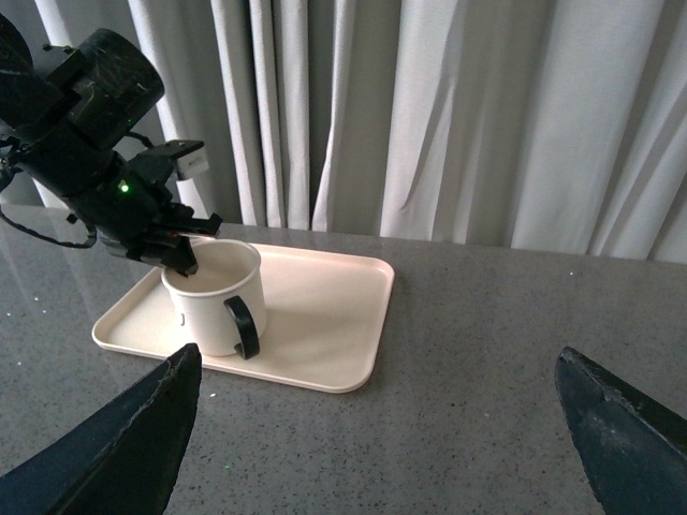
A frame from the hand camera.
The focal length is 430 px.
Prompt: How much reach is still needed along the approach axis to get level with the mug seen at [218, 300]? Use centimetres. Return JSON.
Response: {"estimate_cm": 23.8}

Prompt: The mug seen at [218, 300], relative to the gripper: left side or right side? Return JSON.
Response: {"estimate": "left"}

